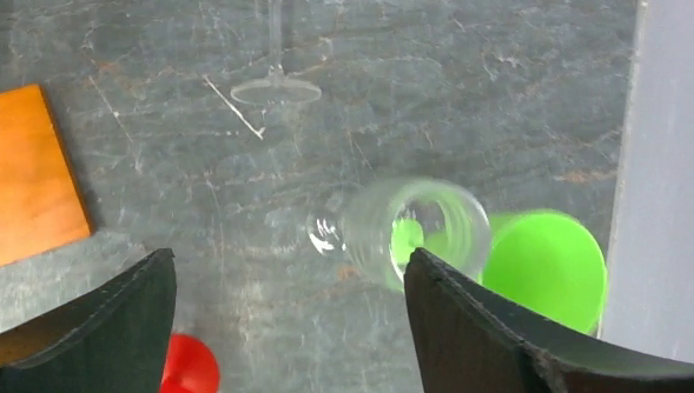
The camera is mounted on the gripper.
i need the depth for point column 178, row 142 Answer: about 0.400 meters
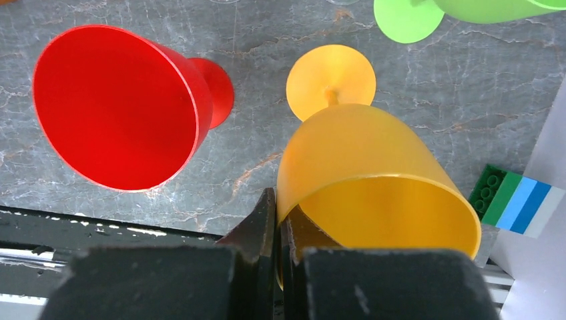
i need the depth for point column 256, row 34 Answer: about 0.290 meters
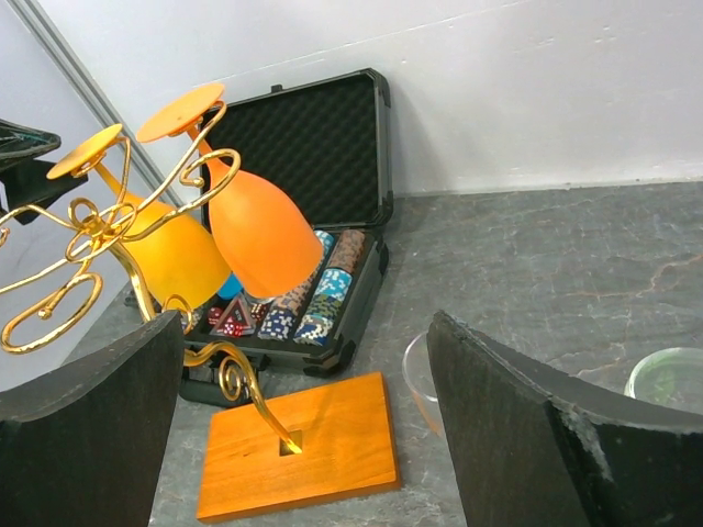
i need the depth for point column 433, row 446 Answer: about 0.461 meters
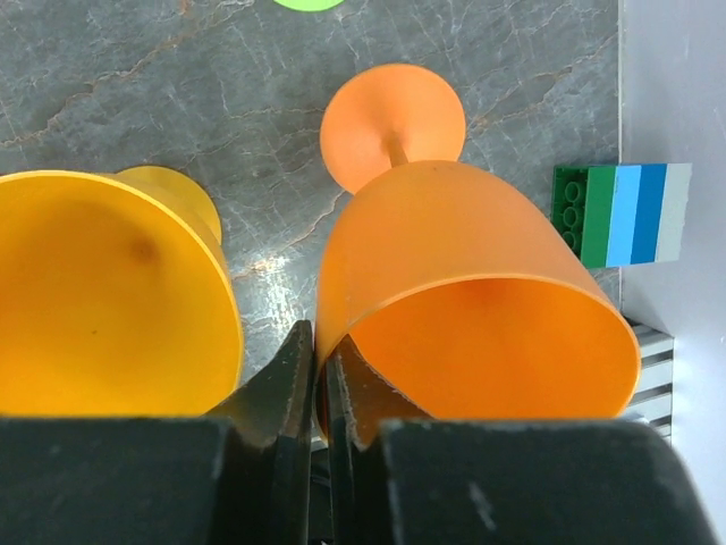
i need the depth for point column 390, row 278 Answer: about 0.112 meters
